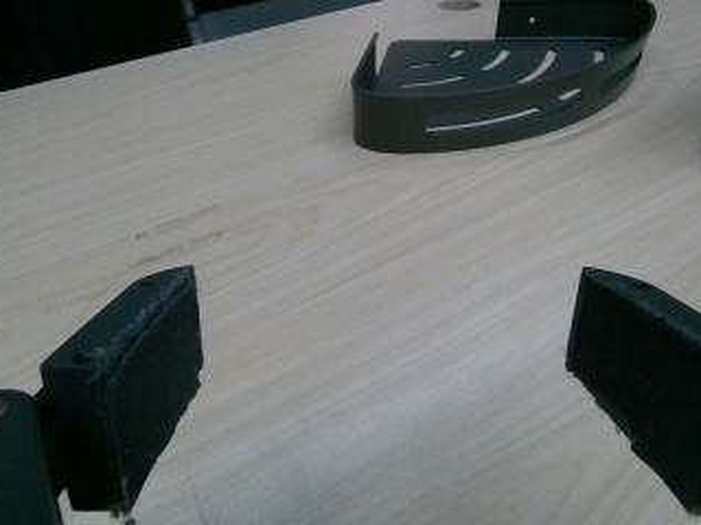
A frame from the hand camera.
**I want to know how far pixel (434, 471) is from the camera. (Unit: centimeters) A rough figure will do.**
Approx. 17 cm.

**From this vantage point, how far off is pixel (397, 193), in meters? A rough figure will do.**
Approx. 0.29 m.

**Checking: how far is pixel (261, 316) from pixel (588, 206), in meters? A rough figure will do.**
Approx. 0.19 m.

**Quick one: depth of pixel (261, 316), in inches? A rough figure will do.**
Approx. 9 in.

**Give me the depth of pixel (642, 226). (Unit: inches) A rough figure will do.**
Approx. 10 in.

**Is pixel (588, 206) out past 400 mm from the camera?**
No.

